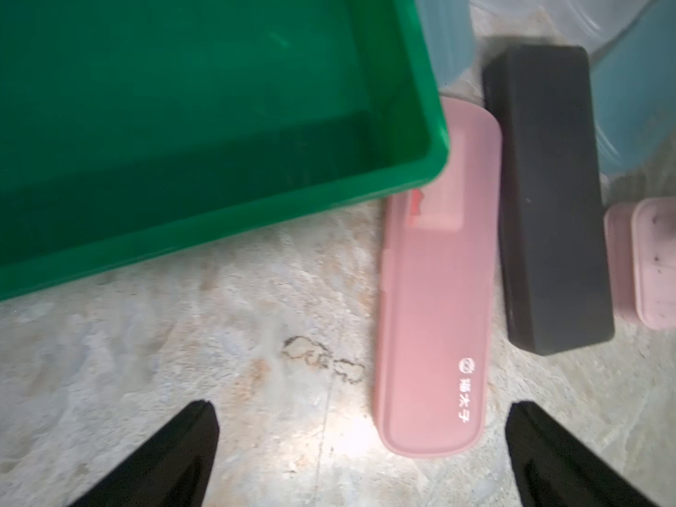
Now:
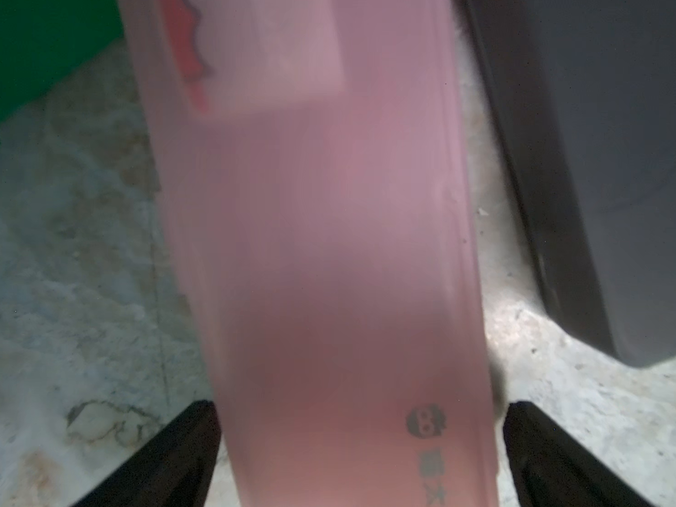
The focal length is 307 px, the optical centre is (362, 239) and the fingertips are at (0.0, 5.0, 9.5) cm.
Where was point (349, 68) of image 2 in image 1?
[462, 222]
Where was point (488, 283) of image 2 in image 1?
[490, 318]
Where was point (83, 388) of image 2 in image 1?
[299, 328]
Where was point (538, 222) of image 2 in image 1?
[512, 296]
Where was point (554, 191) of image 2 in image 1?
[522, 286]
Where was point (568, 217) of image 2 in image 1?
[526, 297]
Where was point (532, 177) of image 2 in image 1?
[512, 278]
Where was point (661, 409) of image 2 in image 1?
[546, 393]
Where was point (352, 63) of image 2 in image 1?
[463, 221]
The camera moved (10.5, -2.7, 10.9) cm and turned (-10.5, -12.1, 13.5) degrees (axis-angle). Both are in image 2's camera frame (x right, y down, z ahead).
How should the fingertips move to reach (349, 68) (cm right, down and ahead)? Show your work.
In image 1: (462, 222)
Lens distortion: small
With the camera's turn undone = (462, 222) rotated by (10.5, 12.1, -13.5) degrees = (530, 125)
Parallax in x = 530 - 349 = 181 px
Pixels from centre = 530 - 362 = 168 px
Depth = (focal length × move right - pixels from centre × move ahead) / parallax = (307 × 10.5 - 168 × 10.9) / 181 = (3223.5 - 1831.2) / 181 = 1392.3 / 181 = 7.7 cm
Right of the camera ≈ -0.3 cm
Down from the camera ≈ -4.0 cm
From the fingertips = (right, down, depth) - fingertips = (-0.3, -4.0, 7.7) - (0.0, 5.0, 9.5) = (-0.3, -9.0, -1.8) cm
Would the fingertips close on that exact spot? no
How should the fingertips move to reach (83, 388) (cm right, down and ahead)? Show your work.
In image 1: (299, 328)
Lens distortion: small
With the camera's turn undone = (299, 328) rotated by (10.5, 12.1, -13.5) degrees = (380, 273)
Parallax in x = 380 - 83 = 297 px
Pixels from centre = 380 - 362 = 18 px
Depth = (focal length × move right - pixels from centre × move ahead) / parallax = (307 × 10.5 - 18 × 10.9) / 297 = (3223.5 - 196.2) / 297 = 3027.3 / 297 = 10.2 cm
Right of the camera ≈ -9.3 cm
Down from the camera ≈ 4.6 cm
From the fingertips = (right, down, depth) - fingertips = (-9.3, 4.6, 10.2) - (0.0, 5.0, 9.5) = (-9.3, -0.4, 0.7) cm
Would the fingertips close on that exact spot? no
